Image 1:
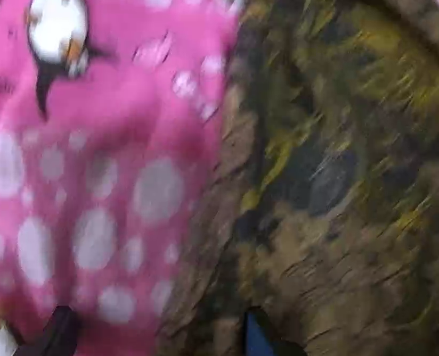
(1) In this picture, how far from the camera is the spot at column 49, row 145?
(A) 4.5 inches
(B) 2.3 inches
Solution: A
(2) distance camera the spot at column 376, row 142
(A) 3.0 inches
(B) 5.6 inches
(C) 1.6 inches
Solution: B
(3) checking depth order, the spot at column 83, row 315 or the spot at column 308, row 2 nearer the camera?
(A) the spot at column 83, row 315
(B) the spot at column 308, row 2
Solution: A
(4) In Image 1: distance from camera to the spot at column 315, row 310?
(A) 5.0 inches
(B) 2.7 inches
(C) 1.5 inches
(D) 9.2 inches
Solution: A
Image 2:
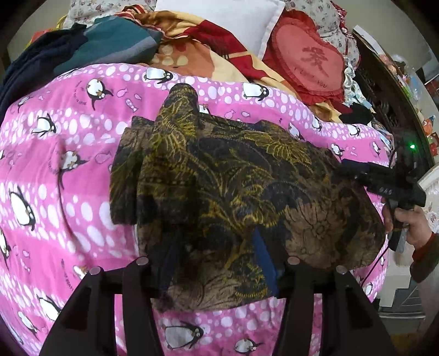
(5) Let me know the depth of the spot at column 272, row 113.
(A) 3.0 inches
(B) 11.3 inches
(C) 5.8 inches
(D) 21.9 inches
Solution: B
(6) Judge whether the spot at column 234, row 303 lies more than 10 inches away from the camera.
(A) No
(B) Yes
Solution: A
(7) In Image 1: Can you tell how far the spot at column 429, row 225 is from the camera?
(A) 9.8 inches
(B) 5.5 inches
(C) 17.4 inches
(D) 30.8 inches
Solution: B
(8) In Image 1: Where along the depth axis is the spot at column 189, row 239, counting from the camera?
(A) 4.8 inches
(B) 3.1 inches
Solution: A
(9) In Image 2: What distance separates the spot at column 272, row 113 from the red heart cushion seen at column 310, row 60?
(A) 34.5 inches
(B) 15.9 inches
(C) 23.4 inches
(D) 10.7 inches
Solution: B
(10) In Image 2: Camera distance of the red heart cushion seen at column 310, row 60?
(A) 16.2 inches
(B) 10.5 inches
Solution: A
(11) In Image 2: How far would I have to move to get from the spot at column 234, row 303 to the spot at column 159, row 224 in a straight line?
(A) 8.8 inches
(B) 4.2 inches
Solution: B
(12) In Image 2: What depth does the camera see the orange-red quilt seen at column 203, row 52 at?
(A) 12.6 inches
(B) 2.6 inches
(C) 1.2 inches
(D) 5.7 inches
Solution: A
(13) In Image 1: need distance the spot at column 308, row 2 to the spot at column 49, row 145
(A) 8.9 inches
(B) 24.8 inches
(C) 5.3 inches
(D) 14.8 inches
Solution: C
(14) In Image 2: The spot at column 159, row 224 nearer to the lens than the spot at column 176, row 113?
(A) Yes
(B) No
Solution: A
